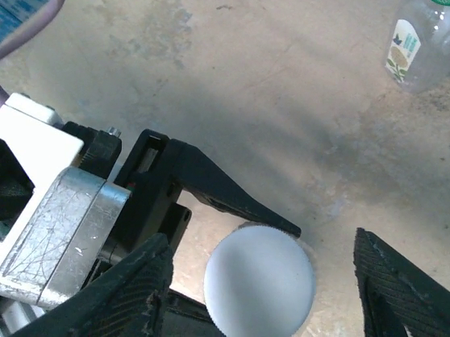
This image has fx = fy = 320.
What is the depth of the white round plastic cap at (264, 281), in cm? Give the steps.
Actual span: about 4.0 cm
Endpoints: (204, 281), (314, 281)
Span in pixels = 314 - 204 = 110 px
Depth = focal length * actual span / span in pixels = 320 * 4.0 / 110 = 11.6 cm
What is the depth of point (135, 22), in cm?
44.8
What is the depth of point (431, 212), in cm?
29.4
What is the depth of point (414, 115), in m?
0.328
